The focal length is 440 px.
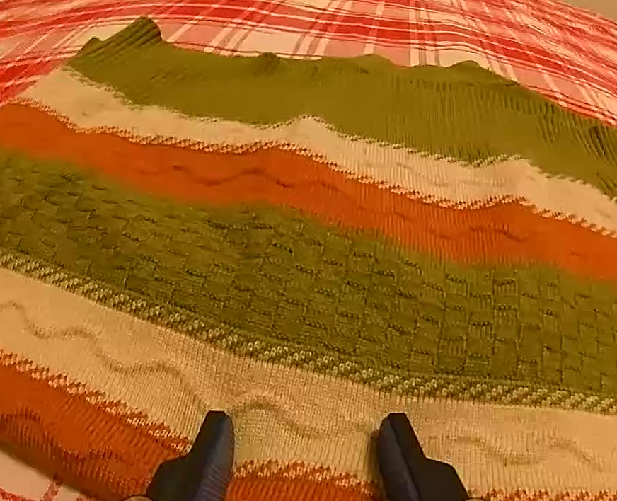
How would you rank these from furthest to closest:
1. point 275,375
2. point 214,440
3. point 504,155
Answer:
point 504,155
point 275,375
point 214,440

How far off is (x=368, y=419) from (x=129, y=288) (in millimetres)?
84

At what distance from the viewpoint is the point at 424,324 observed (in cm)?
12.9

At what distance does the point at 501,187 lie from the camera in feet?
0.56

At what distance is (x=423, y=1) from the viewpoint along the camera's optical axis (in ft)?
1.68

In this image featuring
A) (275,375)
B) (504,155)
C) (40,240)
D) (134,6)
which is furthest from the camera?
(134,6)

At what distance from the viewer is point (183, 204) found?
0.512ft

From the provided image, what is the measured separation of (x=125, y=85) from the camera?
224 millimetres

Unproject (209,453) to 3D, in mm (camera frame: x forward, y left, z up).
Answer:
(90, 23, -46)

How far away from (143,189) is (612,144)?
0.896 ft

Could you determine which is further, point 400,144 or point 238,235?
point 400,144

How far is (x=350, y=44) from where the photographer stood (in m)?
0.34

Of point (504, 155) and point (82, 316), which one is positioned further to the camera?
point (504, 155)

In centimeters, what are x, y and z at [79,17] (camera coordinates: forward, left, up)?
(39.1, 25.2, 27.4)

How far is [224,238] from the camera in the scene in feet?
0.48

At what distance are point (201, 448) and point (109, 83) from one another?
0.698 ft

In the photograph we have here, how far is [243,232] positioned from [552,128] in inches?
8.10

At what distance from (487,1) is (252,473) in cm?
76.9

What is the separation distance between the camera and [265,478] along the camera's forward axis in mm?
99

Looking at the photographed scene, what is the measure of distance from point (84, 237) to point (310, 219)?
0.269 feet

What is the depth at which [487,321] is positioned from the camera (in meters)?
0.13

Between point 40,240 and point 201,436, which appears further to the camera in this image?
point 40,240

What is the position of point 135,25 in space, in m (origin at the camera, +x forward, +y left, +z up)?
(0.255, 0.116, 0.160)
